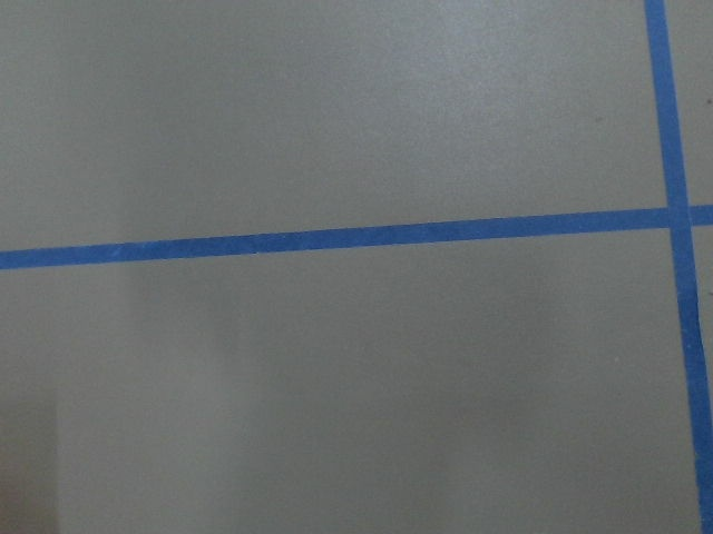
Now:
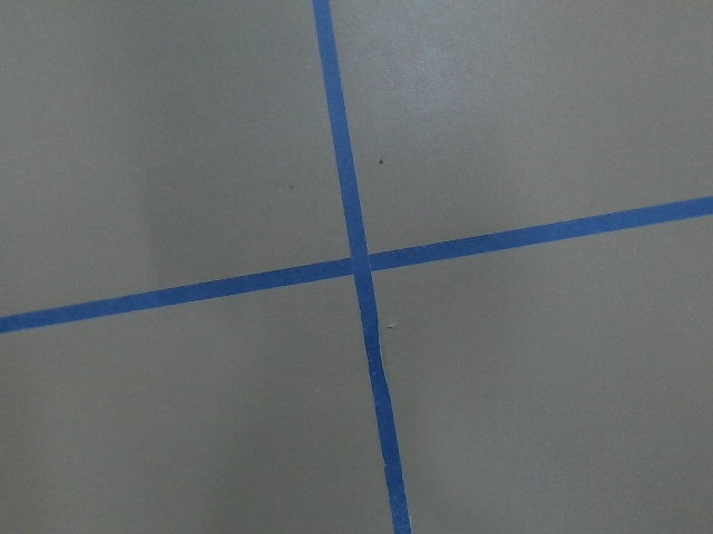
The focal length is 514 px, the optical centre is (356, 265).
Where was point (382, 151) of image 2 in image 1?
[711, 89]
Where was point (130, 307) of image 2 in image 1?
[394, 242]
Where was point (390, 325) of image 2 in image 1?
[711, 291]
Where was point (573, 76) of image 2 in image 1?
out of view
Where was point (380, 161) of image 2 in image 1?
[707, 101]
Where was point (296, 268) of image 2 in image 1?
[600, 214]
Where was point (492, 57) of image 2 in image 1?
out of view
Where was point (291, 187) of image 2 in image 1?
[599, 120]
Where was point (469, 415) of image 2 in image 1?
out of view
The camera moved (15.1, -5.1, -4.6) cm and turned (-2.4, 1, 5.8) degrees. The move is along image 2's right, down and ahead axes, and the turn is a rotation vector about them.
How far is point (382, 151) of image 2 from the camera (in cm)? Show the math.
Same point in image 1: (711, 89)
Lens distortion: small
With the camera's turn undone = (711, 89) rotated by (2.4, -1, -5.8) degrees = (683, 32)
Disparity in x = 683 - 382 = 301 px
Pixels from centre = 683 - 356 = 327 px
Depth = (focal length * move right - pixels from centre * move ahead) / disparity = (514 * 15.1 - 327 * (-4.6)) / 301 = (7761.4 - (-1504.2)) / 301 = 9265.6 / 301 = 30.8 cm
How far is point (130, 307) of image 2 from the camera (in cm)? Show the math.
Same point in image 1: (394, 242)
Lens distortion: small
With the camera's turn undone = (394, 242) rotated by (2.4, -1, -5.8) degrees = (381, 217)
Disparity in x = 381 - 130 = 251 px
Pixels from centre = 381 - 356 = 25 px
Depth = (focal length * move right - pixels from centre * move ahead) / disparity = (514 * 15.1 - 25 * (-4.6)) / 251 = (7761.4 - (-115)) / 251 = 7876.4 / 251 = 31.4 cm
